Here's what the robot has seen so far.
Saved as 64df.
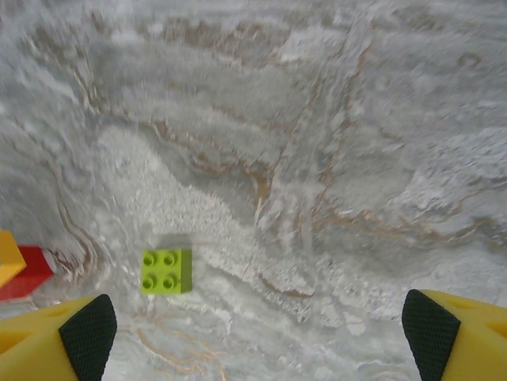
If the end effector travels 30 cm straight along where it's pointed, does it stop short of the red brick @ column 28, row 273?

no

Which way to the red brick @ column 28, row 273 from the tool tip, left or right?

left

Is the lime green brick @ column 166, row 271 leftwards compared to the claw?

yes

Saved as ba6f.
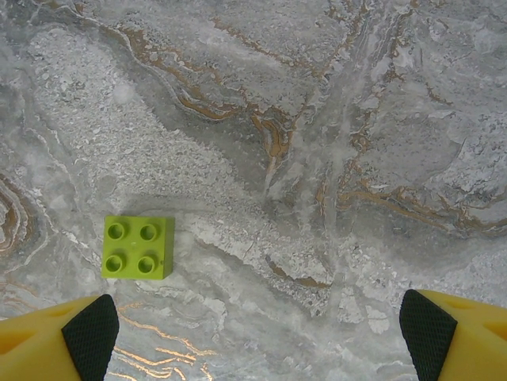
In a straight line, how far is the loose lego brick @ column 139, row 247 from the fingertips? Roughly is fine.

9 cm

